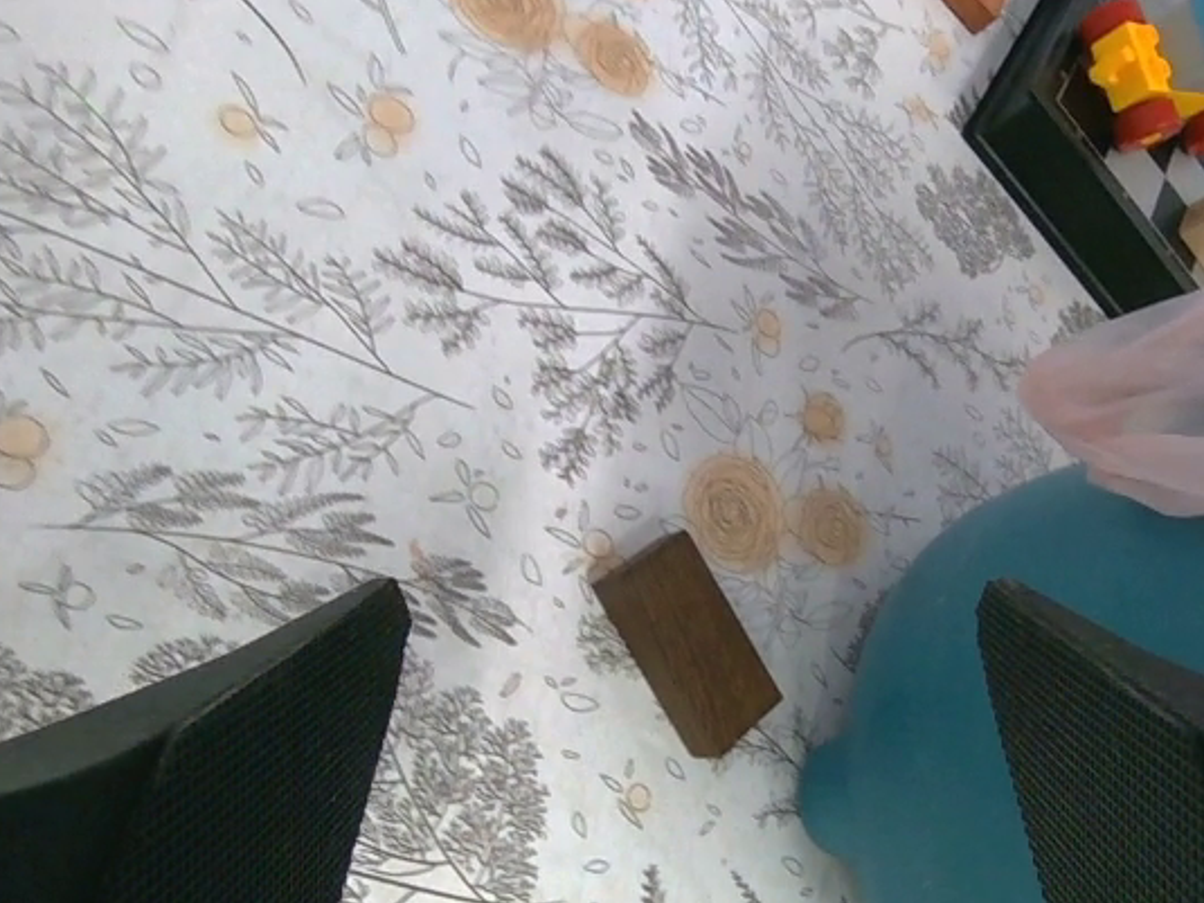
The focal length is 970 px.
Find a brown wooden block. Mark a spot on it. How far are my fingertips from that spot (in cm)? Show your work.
Where the fingertips would meet: at (694, 589), depth ≈ 14.9 cm
Brown wooden block: at (667, 609), depth ≈ 27.3 cm
Ahead = object depth - fingertip depth = 27.3 - 14.9 = 12.4 cm
Right of the fingertips ≈ -1.0 cm
Down from the fingertips ≈ 2.1 cm
Distance = √(ahead² + right² + down²) = √(12.4² + (-1.0)² + 2.1²) = 12.6 cm
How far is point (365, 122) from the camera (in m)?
0.272
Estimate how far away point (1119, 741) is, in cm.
10.0
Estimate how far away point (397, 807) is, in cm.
23.4
